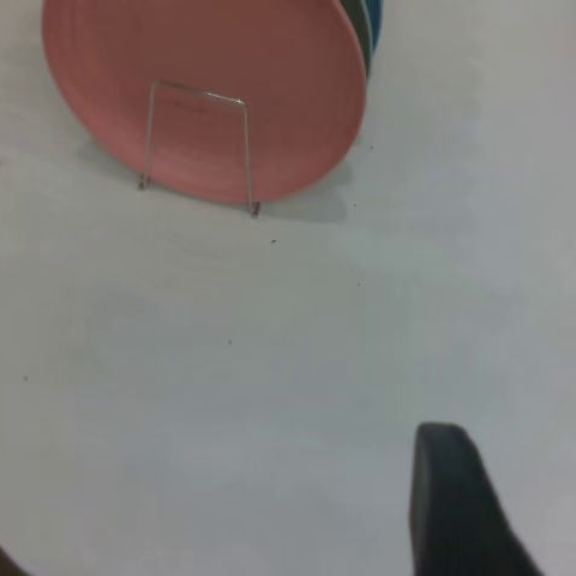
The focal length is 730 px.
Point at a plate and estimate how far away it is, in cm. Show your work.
Position in the image: (210, 48)
Edge pixels: (71, 108), (364, 108)
Size in the image = 364 - 71 = 293 px
Physical size ≈ 20.0 cm
Depth = focal length · physical size / size in the image = 730 · 20.0 / 293 = 49.8 cm
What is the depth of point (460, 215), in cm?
54.7
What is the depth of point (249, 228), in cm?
52.1
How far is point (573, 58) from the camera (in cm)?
65.0
